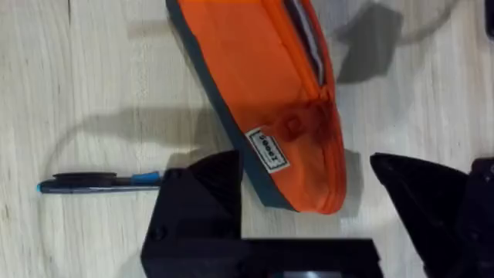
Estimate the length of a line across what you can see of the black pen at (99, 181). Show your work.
True span ~ 1.7 cm
Endpoints: (99, 172), (99, 192)
Apparent span = 192 - 172 = 20 px
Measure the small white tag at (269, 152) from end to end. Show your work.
True span ~ 3.5 cm
Endpoints: (255, 129), (280, 169)
Apparent span = sqrt((280 - 255)**2 + (169 - 129)**2) = 47 px
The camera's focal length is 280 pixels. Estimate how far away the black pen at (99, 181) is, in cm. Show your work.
Depth = focal length * true span / apparent span = 280 * 1.7 / 20 = 23.8 cm
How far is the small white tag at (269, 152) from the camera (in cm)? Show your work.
Depth = focal length * true span / apparent span = 280 * 3.5 / 47 = 20.9 cm
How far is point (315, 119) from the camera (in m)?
0.170
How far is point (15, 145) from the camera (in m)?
0.225
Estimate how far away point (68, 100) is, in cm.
23.1
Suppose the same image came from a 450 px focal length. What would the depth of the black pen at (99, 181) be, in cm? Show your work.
Depth = focal length * true span / apparent span = 450 * 1.7 / 20 = 38.2 cm
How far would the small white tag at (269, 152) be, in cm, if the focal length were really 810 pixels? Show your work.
Depth = focal length * true span / apparent span = 810 * 3.5 / 47 = 60.3 cm
